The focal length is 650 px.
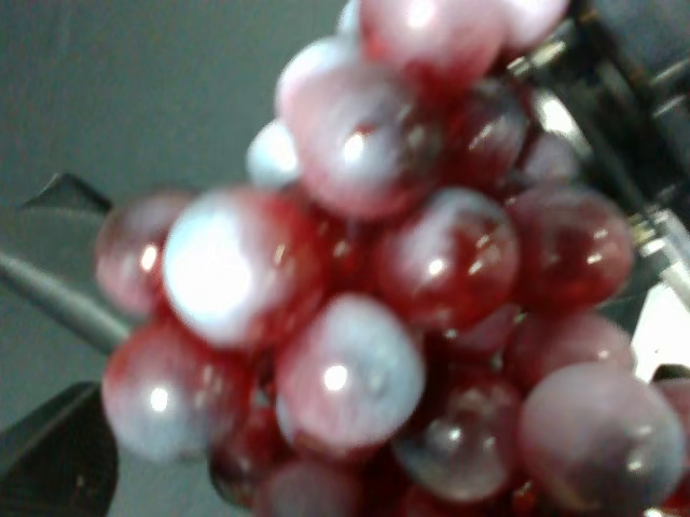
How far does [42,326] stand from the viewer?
0.382 metres

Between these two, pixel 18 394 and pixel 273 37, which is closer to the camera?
pixel 18 394

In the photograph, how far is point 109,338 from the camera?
0.363 metres

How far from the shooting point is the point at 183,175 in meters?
0.411

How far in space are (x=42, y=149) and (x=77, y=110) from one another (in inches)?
1.27

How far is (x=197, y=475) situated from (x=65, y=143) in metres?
0.217

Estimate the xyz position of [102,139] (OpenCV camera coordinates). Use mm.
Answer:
(-155, -77, 411)

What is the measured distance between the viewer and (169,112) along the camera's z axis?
41.9 centimetres

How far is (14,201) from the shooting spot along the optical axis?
0.395 m

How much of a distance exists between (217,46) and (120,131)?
84 millimetres

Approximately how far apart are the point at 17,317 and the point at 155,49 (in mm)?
188

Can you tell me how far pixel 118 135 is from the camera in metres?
0.413

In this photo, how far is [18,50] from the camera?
41.8 centimetres

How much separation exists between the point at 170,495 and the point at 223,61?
26.9cm

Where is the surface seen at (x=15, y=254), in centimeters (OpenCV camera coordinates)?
(-18.7, -0.4, 36.9)

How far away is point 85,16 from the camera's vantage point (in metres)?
0.428

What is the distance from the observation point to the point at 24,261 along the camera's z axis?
0.368 meters

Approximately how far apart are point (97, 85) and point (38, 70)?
38mm

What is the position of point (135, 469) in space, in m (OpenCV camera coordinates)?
(-0.121, 0.116, 0.370)

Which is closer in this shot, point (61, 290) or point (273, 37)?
point (61, 290)

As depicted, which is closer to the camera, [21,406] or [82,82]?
[21,406]
